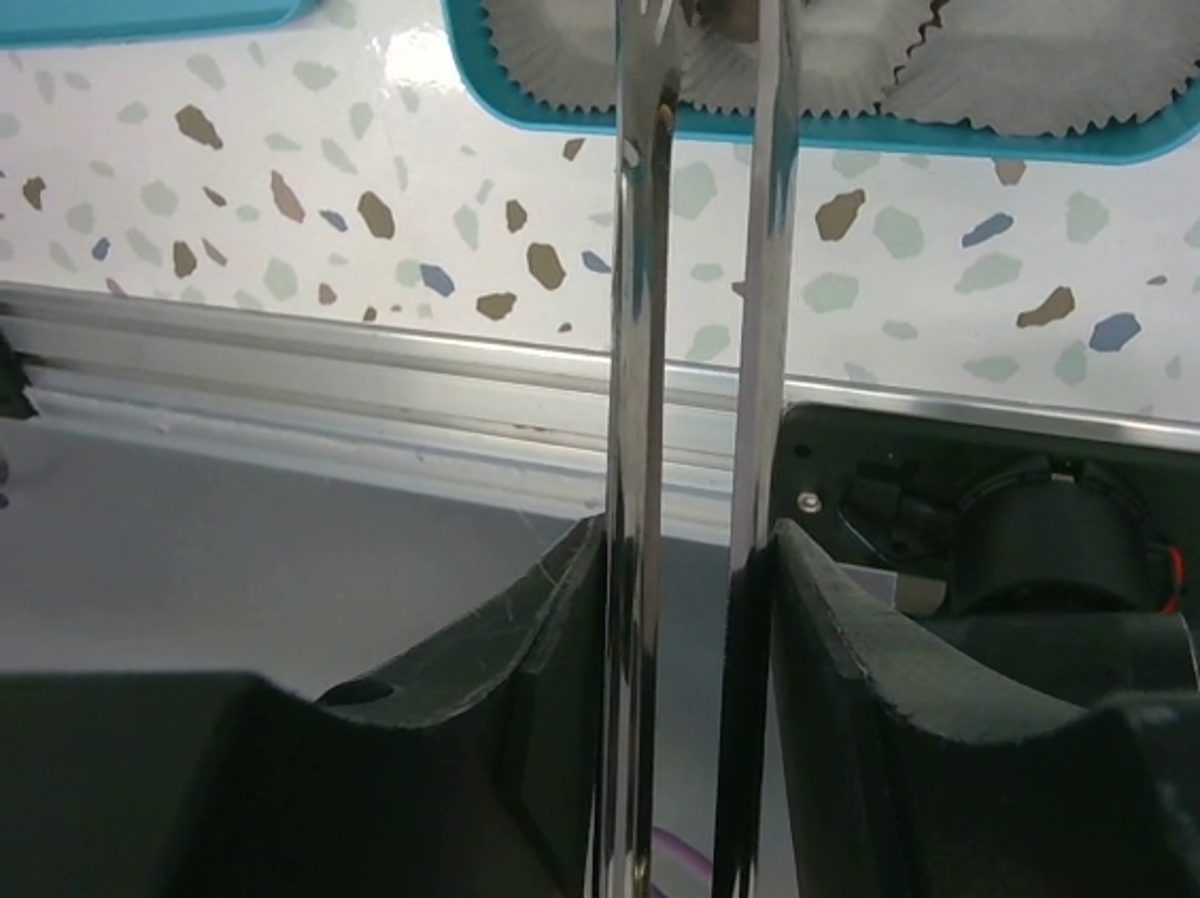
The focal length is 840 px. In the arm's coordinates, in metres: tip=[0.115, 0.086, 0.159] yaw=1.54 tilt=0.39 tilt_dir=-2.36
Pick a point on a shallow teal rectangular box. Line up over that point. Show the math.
Shallow teal rectangular box: pixel (1126, 143)
Spot straight below the gripper: (830, 227)
Offset right in the picture ≈ 0.073 m
Offset up in the picture ≈ 0.046 m
Picture right, in the arm's axes = (cos(yaw), sin(yaw)) = (cos(1.54), sin(1.54)) = (0.031, 1.000)
Picture up, in the arm's axes = (-sin(yaw), cos(yaw)) = (-1.000, 0.031)
Move = offset right × picture right + offset up × picture up = 0.073 × (0.031, 1.000) + 0.046 × (-1.000, 0.031) = (-0.044, 0.074) m
Target = tip + move = (0.115, 0.086) + (-0.044, 0.074) = (0.071, 0.160) m
Distance to move = √((-0.044)² + 0.074²) = 0.086 m
Lined up already (within 0.02 m)? 0.086 ≥ 0.02, so no
